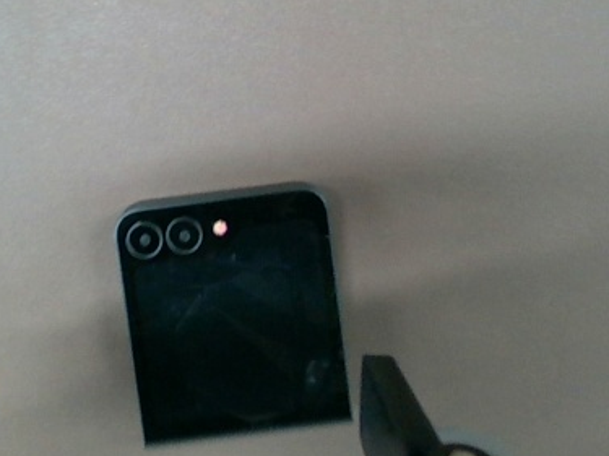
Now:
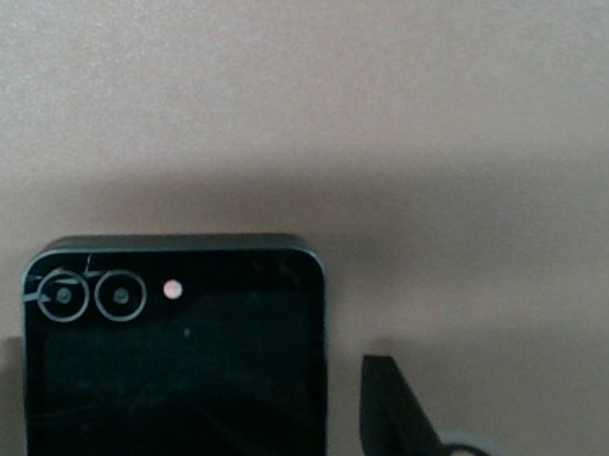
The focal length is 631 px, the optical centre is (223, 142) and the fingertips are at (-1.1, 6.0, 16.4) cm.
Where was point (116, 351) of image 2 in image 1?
[185, 275]
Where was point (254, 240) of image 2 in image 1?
[276, 191]
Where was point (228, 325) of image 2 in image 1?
[264, 252]
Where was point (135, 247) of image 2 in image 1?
[189, 202]
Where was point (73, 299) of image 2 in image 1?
[152, 241]
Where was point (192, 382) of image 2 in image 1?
[243, 293]
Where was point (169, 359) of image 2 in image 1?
[223, 278]
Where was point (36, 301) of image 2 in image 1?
[126, 245]
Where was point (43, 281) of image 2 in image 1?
[129, 231]
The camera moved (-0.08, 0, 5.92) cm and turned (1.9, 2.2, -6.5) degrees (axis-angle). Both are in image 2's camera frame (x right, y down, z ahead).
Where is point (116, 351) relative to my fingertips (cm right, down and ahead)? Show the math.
In image 1: (185, 275)
Lens distortion: small
With the camera's turn undone = (185, 275) rotated by (-1.9, -2.2, 6.5) degrees = (144, 291)
Disparity in y = 291 - 351 = -60 px
Pixels from centre = 291 - 142 = 149 px
Depth = (focal length · move down - pixels from centre · move ahead) / disparity = (631 · 0 - 149 · 5.92) / (-60) = (0 - 882.08) / (-60) = -882.08 / (-60) = 14.7 cm
Right of the camera = (x - centre x) · depth / focal length = (116 - 223) · 14.7 / 631 = -2.5 cm
Down from the camera = (y - centre y) · depth / focal length = (351 - 142) · 14.7 / 631 = 4.9 cm
From the fingertips = (right, down, depth) - fingertips = (-2.5, 4.9, 14.7) - (-1.1, 6.0, 16.4) = (-1.4, -1.1, -1.7) cm
If I closed now, would that point be between the fingertips? maybe
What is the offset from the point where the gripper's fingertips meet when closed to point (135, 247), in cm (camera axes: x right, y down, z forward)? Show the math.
In image 1: (189, 202)
Lens distortion: small
With the camera's turn undone = (189, 202) rotated by (-1.9, -2.2, 6.5) degrees = (157, 218)
Disparity in y = 218 - 247 = -29 px
Pixels from centre = 218 - 142 = 76 px
Depth = (focal length · move down - pixels from centre · move ahead) / disparity = (631 · 0 - 76 · 5.92) / (-29) = (0 - 449.92) / (-29) = -449.92 / (-29) = 15.5 cm
Right of the camera = (x - centre x) · depth / focal length = (135 - 223) · 15.5 / 631 = -2.2 cm
Down from the camera = (y - centre y) · depth / focal length = (247 - 142) · 15.5 / 631 = 2.6 cm
From the fingertips = (right, down, depth) - fingertips = (-2.2, 2.6, 15.5) - (-1.1, 6.0, 16.4) = (-1.1, -3.4, -0.9) cm
If I closed now, would that point be between the fingertips? no
